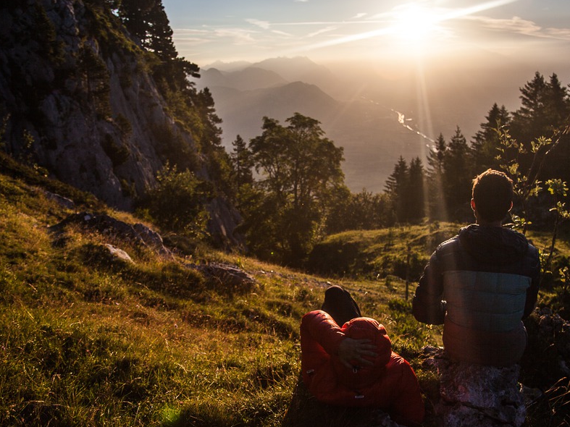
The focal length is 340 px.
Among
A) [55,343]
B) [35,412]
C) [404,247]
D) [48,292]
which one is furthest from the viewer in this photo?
[404,247]

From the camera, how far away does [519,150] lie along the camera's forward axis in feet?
21.3

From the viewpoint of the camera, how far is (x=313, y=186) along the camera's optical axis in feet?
100

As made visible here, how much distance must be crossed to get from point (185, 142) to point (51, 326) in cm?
4659

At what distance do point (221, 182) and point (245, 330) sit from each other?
53.8m

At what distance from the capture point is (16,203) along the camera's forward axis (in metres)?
11.8

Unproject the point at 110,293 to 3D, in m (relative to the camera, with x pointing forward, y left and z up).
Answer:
(7.15, 3.64, -1.68)

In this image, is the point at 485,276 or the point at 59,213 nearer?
the point at 485,276

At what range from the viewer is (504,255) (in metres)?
3.24

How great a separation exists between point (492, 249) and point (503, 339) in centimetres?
100

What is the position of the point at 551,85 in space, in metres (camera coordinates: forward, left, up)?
(56.78, -45.17, 21.72)

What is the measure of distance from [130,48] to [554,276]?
2029 inches

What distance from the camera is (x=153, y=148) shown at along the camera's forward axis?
4417 cm

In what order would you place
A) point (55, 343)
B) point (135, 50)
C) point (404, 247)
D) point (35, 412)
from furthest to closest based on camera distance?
1. point (135, 50)
2. point (404, 247)
3. point (55, 343)
4. point (35, 412)

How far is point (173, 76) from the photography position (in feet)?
201

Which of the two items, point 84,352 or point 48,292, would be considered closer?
point 84,352

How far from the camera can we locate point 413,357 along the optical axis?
4916 millimetres

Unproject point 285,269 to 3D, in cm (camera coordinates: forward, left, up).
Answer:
(1748, -5, -291)

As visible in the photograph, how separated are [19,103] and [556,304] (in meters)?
36.0

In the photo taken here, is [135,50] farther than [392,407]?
Yes

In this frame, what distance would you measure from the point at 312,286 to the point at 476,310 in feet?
31.4

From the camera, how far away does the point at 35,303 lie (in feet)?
19.2

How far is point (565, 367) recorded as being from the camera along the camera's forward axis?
4.61 metres
